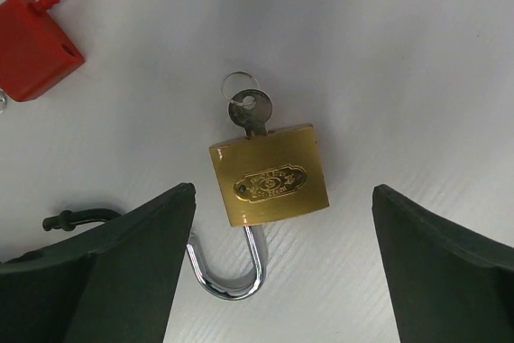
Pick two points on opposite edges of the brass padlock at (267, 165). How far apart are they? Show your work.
Physical size: about 6.0 cm
Edges: (251, 90), (279, 219)
Size in the image = sqrt((279 - 251)^2 + (219 - 90)^2) = 132 px
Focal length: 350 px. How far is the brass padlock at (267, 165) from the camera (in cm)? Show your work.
Depth = focal length * physical size / size in the image = 350 * 6.0 / 132 = 15.9 cm
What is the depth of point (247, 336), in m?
0.191
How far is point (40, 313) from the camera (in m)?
0.059
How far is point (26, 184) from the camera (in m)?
0.173
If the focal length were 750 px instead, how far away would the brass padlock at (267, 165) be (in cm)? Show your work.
Depth = focal length * physical size / size in the image = 750 * 6.0 / 132 = 34.1 cm
